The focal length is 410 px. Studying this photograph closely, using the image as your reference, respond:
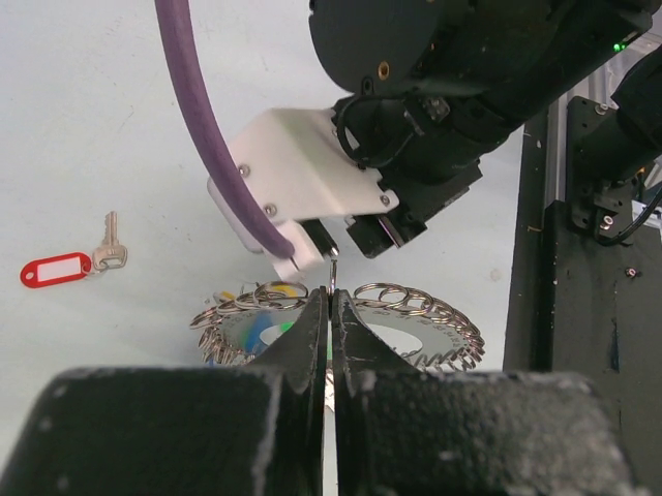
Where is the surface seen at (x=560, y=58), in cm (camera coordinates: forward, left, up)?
(14.5, -8.2, 7.0)

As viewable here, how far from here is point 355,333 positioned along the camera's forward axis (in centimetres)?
10.1

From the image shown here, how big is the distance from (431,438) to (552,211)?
1.491 ft

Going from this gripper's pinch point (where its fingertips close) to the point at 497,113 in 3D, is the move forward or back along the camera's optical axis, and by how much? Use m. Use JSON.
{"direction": "forward", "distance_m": 0.019}

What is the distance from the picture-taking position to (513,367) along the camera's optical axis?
34.5cm

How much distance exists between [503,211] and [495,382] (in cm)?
41.2

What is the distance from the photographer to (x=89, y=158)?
0.35 metres

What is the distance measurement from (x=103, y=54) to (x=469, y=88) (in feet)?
1.38

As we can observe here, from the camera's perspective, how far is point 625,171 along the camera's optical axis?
41.6 cm

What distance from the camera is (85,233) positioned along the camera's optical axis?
12.81 inches

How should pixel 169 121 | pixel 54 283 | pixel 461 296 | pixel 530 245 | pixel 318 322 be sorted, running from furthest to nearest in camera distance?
pixel 530 245 → pixel 169 121 → pixel 461 296 → pixel 54 283 → pixel 318 322

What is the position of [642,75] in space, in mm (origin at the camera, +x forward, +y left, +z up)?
(352, -271, 154)

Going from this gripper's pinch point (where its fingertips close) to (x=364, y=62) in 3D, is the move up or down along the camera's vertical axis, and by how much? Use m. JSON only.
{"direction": "up", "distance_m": 0.073}

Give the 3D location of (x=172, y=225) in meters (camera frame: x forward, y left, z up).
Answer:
(0.341, 0.137, 0.021)

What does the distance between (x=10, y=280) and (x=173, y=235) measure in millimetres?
119

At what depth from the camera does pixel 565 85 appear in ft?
0.51

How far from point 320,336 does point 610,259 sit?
41.2 centimetres

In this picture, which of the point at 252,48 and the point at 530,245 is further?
the point at 252,48

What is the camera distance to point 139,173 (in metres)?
0.36

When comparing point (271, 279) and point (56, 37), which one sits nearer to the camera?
point (271, 279)

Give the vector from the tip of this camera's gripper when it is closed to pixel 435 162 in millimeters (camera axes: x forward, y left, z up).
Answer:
(45, -51, 60)

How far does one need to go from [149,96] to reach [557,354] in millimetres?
451

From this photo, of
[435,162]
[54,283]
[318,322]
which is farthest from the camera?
[54,283]

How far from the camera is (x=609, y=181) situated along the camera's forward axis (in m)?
0.43

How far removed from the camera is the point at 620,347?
1.183ft

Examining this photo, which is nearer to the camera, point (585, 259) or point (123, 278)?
point (123, 278)

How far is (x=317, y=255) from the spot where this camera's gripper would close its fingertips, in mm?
22
